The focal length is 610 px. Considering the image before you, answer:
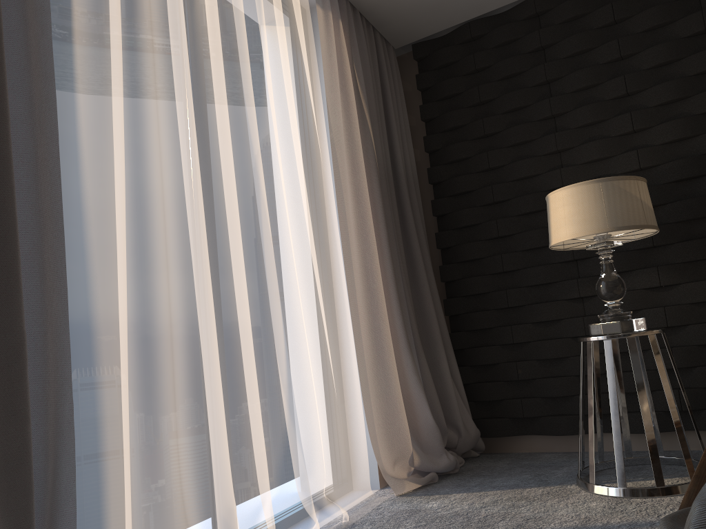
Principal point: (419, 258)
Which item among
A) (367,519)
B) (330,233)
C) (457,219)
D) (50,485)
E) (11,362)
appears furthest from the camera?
(457,219)

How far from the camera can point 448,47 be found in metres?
3.64

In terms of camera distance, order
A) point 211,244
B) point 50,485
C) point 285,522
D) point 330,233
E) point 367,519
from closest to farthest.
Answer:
1. point 50,485
2. point 211,244
3. point 285,522
4. point 367,519
5. point 330,233

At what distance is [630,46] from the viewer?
310 cm

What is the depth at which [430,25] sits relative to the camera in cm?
359

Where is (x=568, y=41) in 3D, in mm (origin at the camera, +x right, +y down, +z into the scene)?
(802, -1169, 3267)

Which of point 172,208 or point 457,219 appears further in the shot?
point 457,219

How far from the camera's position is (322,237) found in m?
2.65

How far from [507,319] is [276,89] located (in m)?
1.74

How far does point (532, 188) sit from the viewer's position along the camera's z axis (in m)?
3.35

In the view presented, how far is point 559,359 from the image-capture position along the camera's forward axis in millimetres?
3221

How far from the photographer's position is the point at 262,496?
1.90 m

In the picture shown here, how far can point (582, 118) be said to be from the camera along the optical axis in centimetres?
320

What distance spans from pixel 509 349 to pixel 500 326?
139 millimetres

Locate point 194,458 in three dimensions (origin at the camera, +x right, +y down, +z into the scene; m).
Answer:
(-0.65, 0.57, 1.74)

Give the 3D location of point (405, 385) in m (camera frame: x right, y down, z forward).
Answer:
(-0.07, 0.61, 2.91)

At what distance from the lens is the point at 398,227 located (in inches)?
130

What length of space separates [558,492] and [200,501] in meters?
1.42

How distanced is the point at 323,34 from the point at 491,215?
133 centimetres

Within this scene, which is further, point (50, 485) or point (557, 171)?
point (557, 171)

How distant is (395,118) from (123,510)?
2651 mm

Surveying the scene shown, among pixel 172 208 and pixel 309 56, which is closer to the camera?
pixel 172 208

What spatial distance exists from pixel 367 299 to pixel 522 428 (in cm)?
118
